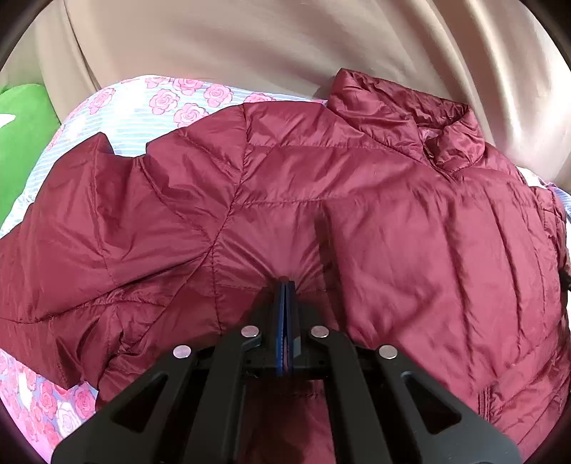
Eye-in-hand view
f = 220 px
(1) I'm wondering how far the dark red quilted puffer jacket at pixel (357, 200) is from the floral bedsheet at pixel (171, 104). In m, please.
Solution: 0.201
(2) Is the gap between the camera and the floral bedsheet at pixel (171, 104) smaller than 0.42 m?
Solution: Yes
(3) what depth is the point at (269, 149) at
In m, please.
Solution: 0.165
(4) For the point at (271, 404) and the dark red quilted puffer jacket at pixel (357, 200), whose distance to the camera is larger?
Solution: dark red quilted puffer jacket at pixel (357, 200)
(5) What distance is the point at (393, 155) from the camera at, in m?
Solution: 0.167
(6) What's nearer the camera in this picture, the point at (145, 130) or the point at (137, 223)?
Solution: point at (137, 223)
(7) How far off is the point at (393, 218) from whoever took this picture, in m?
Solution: 0.136
